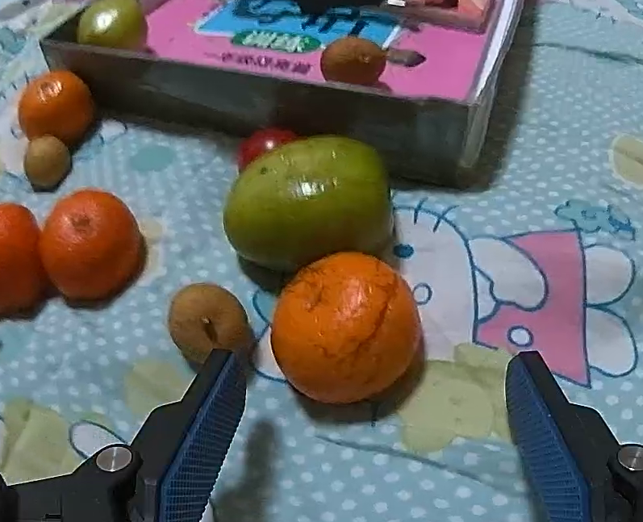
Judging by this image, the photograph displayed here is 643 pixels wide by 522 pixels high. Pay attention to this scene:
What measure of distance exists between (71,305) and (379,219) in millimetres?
110

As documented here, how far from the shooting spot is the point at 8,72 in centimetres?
25.8

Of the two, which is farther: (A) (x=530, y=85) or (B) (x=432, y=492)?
(A) (x=530, y=85)

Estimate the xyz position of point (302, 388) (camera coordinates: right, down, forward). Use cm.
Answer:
(-0.5, 3.3, 12.8)

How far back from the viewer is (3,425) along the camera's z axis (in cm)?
12.4

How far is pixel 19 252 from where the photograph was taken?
0.505 ft

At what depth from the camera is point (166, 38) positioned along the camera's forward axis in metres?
0.263

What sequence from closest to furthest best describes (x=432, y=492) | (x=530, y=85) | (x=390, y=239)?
(x=432, y=492) → (x=390, y=239) → (x=530, y=85)

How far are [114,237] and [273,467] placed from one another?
89 mm

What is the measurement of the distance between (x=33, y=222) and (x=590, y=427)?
7.23 inches

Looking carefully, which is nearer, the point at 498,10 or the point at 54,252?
the point at 54,252

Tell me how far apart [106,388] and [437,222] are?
119 mm

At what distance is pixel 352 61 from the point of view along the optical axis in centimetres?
19.4

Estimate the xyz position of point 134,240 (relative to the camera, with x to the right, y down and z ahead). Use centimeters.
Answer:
(-6.5, -0.6, 16.4)

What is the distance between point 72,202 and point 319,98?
95mm

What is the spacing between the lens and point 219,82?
184mm

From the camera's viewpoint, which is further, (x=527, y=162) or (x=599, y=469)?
(x=527, y=162)

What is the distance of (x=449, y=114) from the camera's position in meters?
0.157

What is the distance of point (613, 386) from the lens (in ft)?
0.404

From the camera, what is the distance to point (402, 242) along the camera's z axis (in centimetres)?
16.3

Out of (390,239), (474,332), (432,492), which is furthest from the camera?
(390,239)

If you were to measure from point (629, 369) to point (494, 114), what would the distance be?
12.6cm

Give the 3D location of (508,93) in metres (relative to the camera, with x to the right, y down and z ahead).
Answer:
(0.087, -0.079, 0.212)
